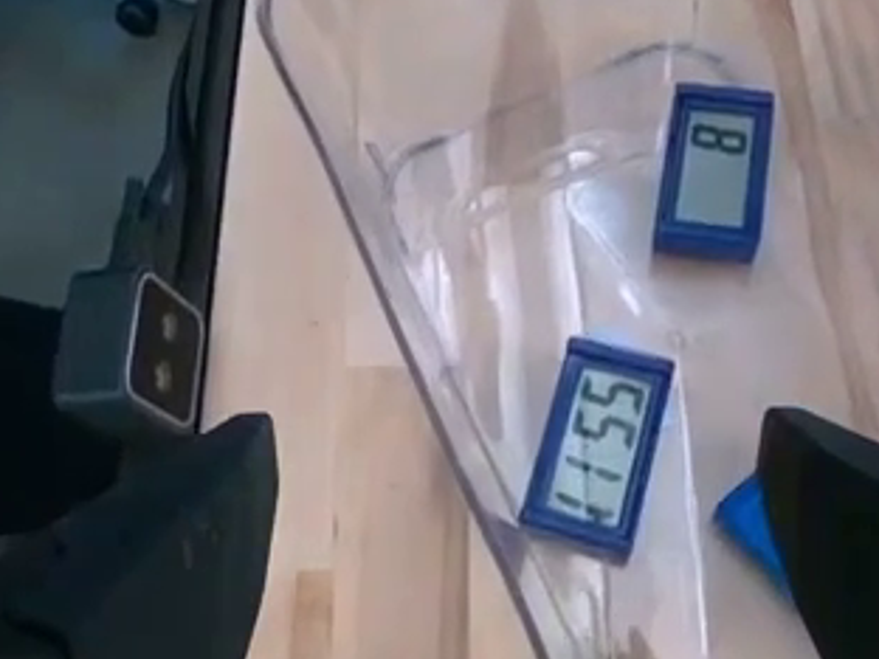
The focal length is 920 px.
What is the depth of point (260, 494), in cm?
9.6
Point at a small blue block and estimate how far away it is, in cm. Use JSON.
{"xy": [742, 522], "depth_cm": 26.3}
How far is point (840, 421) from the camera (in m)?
0.291
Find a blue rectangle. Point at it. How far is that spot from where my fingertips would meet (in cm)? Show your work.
Where the fingertips would meet: at (538, 444), depth ≈ 10.9 cm
Blue rectangle: at (595, 539), depth ≈ 27.0 cm
Forward = object depth - fingertip depth = 27.0 - 10.9 = 16.1 cm
Right of the fingertips ≈ 3.3 cm
Down from the fingertips ≈ 5.5 cm
Total distance = sqrt(forward^2 + right^2 + down^2) = sqrt(16.1^2 + 3.3^2 + 5.5^2) = 17.3 cm
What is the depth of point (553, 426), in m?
0.284
